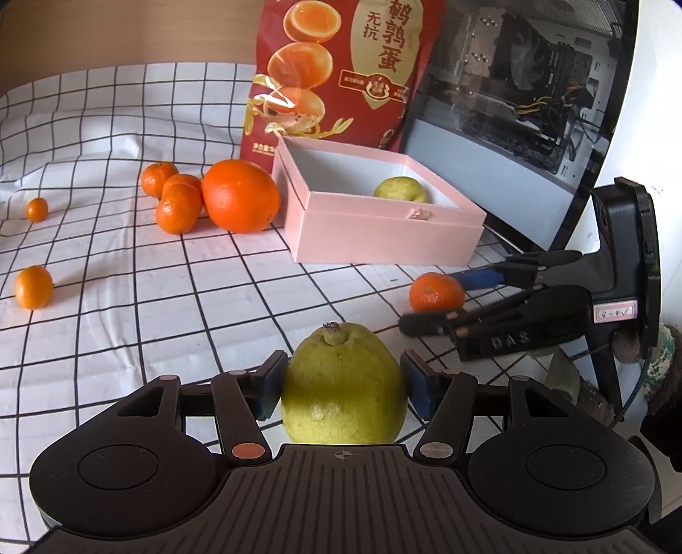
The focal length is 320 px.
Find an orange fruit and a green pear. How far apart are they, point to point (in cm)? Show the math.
Orange fruit: at (240, 195), depth ≈ 25.9 cm
Green pear: at (344, 387), depth ≈ 11.4 cm
Offset in the image plane ≈ 14.4 cm
Depth offset = 25.9 - 11.4 = 14.5 cm
Straight-line distance = √(offset in the image plane² + depth offset²) = √(14.4² + 14.5²) = 20.4 cm
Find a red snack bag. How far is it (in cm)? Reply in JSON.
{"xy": [339, 68], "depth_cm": 37.3}
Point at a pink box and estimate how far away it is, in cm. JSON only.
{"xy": [335, 222], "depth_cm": 26.7}
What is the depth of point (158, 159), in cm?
35.4
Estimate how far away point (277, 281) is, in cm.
25.7
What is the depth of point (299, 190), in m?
0.27
